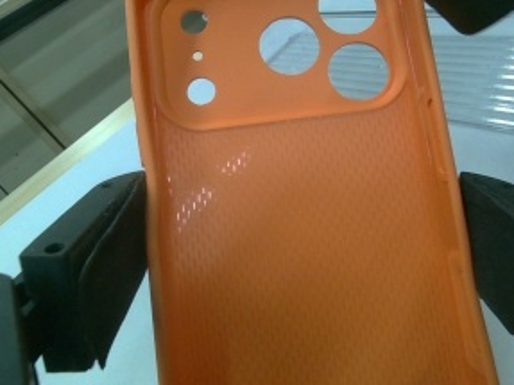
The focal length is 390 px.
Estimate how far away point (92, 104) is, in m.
1.47
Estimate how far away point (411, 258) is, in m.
0.09
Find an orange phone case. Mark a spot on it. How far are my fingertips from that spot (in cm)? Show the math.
Where the fingertips would meet: at (296, 196), depth: about 11.4 cm
Orange phone case: at (312, 282), depth: about 8.9 cm
Ahead = object depth - fingertip depth = 8.9 - 11.4 = -2.5 cm
Right of the fingertips: about 0.2 cm
Down from the fingertips: about 1.8 cm
Distance = sqrt(ahead^2 + right^2 + down^2) = sqrt((-2.5)^2 + 0.2^2 + 1.8^2) = 3.1 cm
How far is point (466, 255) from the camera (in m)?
0.09
